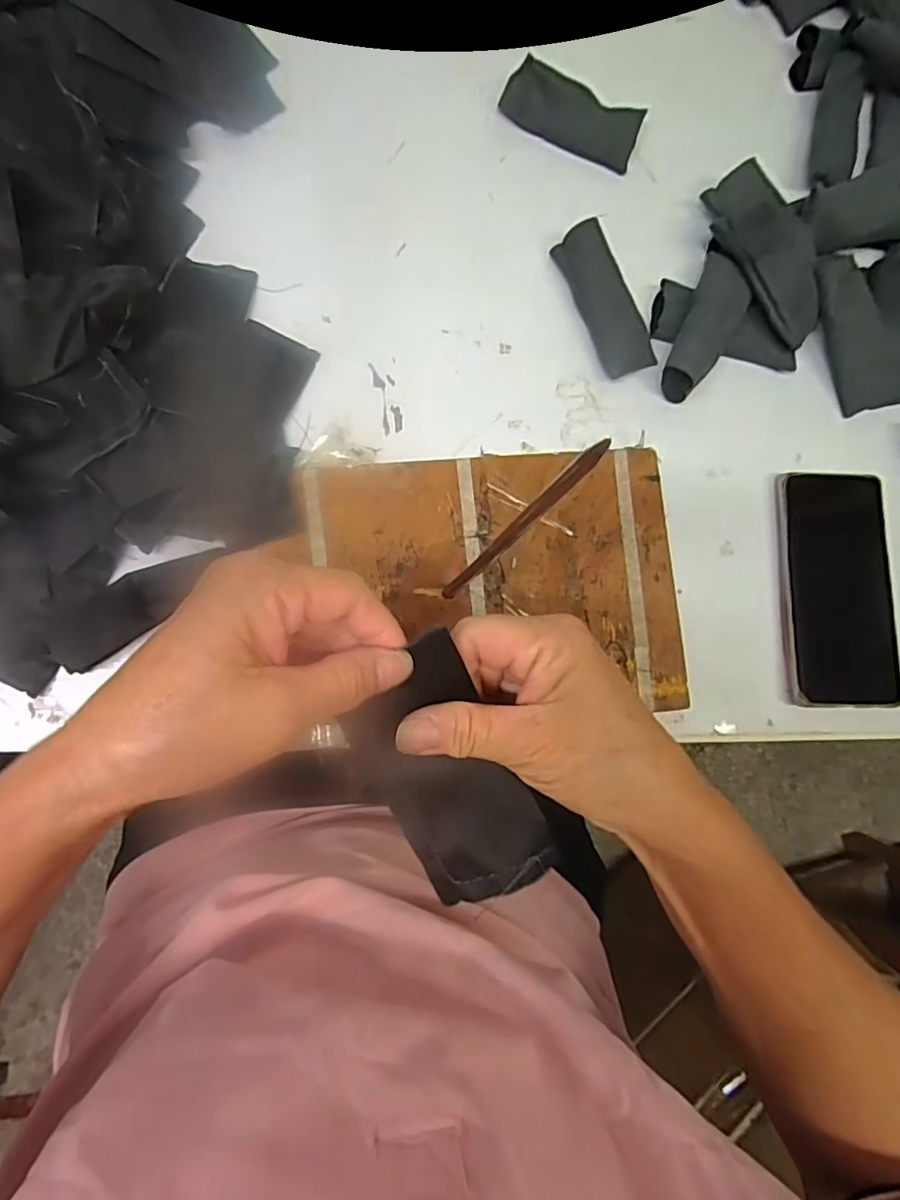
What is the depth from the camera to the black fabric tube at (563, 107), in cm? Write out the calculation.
Edge pixels: (506, 82), (635, 145)
Actual span across the line of sight ≈ 10.5 cm
Span in the image = √((635 - 506)² + (145 - 82)²) = 144 px
Focal length ≈ 570 px
Depth = focal length × actual span / span in the image = 570 × 10.5 / 144 = 41.6 cm
